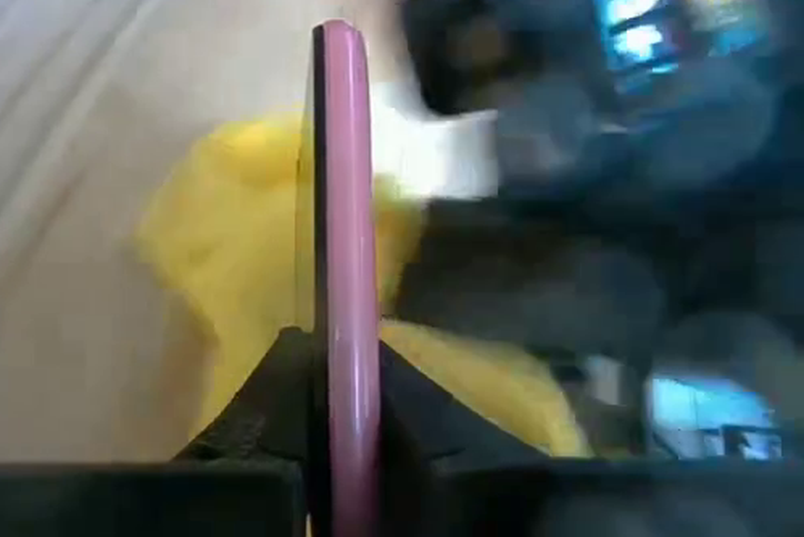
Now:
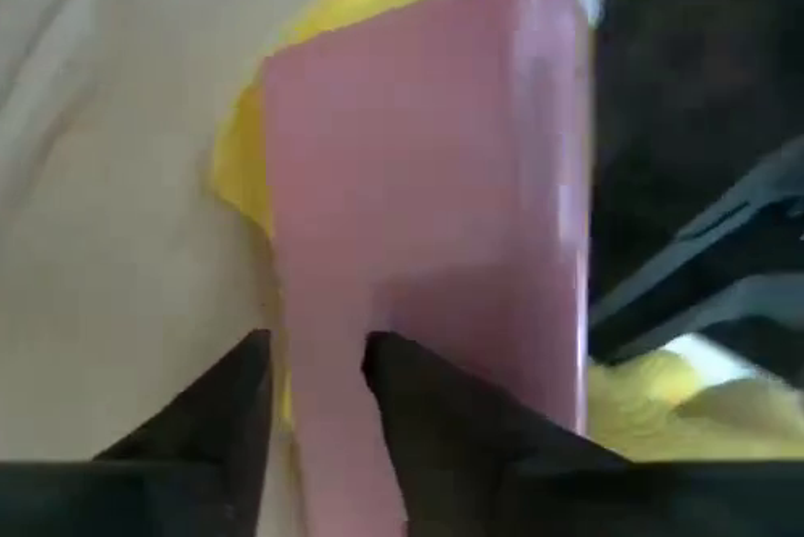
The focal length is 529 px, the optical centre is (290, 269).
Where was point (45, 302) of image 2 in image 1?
[35, 341]
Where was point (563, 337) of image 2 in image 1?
moved
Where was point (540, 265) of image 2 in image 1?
moved
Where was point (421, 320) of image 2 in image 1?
moved
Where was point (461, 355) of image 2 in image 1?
on the gripper
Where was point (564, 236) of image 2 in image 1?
moved
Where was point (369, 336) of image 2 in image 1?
moved
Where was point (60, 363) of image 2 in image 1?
[46, 392]
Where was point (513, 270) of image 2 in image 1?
moved
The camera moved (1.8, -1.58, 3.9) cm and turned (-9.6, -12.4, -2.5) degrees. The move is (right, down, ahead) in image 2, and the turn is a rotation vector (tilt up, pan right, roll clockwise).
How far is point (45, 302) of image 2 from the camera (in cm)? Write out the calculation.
Same point in image 1: (35, 341)
Lens distortion: small
With the camera's turn undone = (35, 341) rotated by (9.6, 12.4, 2.5) degrees = (165, 242)
Shift in x = 165 − 45 = 120 px
Pixels from centre = 165 − 290 = -125 px
Depth = (focal length × move right − pixels from centre × move ahead) / shift = (529 × 1.8 − (-125) × 3.9) / 120 = (952.2 − (-487.5)) / 120 = 1439.7 / 120 = 12.0 cm
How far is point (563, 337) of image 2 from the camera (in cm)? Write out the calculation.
Same point in image 1: it moved, so can't triangulate
Depth by eye ≈ 8.7 cm
